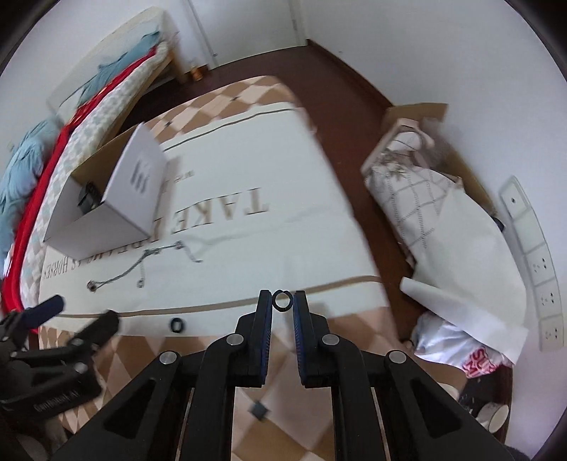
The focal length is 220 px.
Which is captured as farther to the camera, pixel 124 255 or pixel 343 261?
pixel 124 255

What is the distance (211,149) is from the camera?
234mm

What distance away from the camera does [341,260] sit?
0.15 metres

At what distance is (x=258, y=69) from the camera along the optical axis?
126.8 cm

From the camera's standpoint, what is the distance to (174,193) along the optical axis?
0.22m

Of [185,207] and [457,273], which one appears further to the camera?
[457,273]

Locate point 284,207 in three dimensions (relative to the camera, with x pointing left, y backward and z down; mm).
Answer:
(-2, -181, -27)

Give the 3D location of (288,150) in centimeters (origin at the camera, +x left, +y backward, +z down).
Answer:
(-0.7, -21.0, -9.2)

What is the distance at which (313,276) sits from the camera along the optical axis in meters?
0.15

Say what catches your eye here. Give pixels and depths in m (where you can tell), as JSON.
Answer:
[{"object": "small dark ring", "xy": [282, 300]}, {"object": "white sheet", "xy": [283, 219], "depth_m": 0.177}]

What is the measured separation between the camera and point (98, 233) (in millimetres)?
170

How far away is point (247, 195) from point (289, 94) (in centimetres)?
19.9

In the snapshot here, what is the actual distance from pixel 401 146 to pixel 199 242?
0.49 meters

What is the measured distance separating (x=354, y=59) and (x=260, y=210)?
4.237 feet

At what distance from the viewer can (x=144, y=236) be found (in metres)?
0.19

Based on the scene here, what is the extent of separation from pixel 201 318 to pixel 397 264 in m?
0.55

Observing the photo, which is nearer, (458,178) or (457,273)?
(457,273)

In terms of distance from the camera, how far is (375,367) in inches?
2.39
